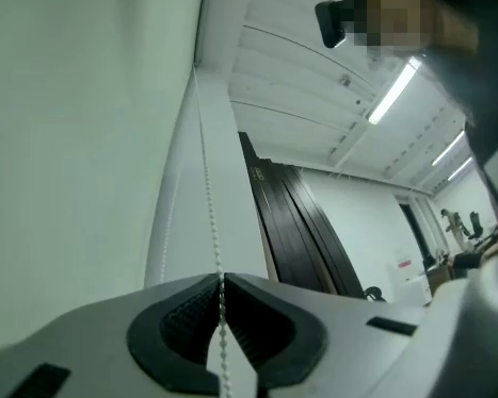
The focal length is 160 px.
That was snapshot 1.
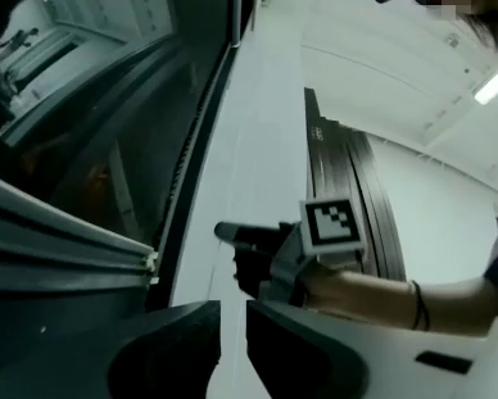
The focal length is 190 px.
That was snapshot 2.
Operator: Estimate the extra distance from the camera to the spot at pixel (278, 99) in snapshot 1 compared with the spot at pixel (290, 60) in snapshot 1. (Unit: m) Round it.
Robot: 0.3 meters
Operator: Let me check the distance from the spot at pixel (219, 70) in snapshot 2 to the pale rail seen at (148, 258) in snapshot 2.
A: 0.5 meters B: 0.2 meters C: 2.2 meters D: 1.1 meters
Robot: A
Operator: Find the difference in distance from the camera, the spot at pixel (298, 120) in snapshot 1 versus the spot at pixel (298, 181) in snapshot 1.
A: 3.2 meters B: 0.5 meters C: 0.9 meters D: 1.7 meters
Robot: C
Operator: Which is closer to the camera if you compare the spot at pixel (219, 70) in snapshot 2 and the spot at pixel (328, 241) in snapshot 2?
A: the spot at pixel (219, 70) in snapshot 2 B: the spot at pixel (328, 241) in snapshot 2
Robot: B
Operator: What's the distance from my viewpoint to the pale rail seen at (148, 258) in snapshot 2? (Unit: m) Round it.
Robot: 0.3 meters
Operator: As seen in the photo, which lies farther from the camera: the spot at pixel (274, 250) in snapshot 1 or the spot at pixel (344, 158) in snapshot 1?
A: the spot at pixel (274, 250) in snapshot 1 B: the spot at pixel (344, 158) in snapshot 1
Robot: B
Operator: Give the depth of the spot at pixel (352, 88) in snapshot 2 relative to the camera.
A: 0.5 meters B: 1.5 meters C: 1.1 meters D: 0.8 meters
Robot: B
